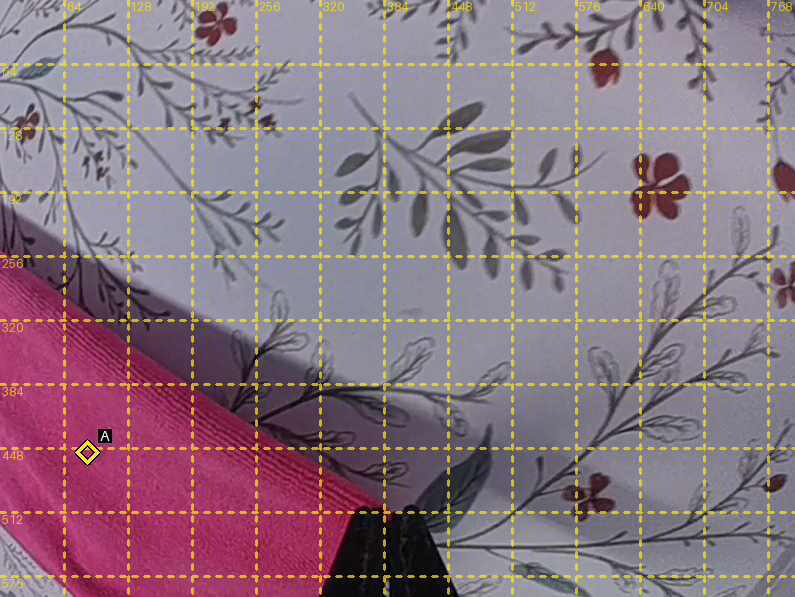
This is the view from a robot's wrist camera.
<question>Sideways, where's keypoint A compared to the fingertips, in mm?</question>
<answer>Roughly 96 mm to the left.</answer>
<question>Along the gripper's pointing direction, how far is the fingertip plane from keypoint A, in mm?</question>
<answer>Approx. 30 mm.</answer>
